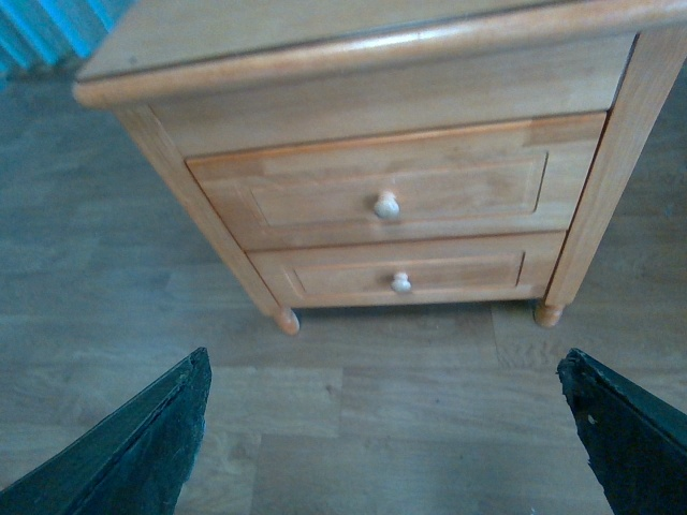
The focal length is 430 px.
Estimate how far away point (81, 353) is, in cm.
81.7
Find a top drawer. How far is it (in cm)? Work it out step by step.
Pixel: (556, 79)
Opposite edges: (166, 127), (622, 71)
Size in pixels = sqrt((622 - 166)^2 + (127 - 71)^2) = 459 px
Actual size: about 36.7 cm
Distance from the camera = focal length * actual size / size in pixels = 430 * 36.7 / 459 = 34.4 cm
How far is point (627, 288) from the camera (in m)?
0.659
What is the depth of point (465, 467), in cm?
56.8
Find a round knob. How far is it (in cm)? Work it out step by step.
Pixel: (388, 209)
Opposite edges: (386, 192), (386, 219)
Size in pixels = 219 - 192 = 27 px
Actual size: about 2.6 cm
Distance from the camera = focal length * actual size / size in pixels = 430 * 2.6 / 27 = 41.4 cm
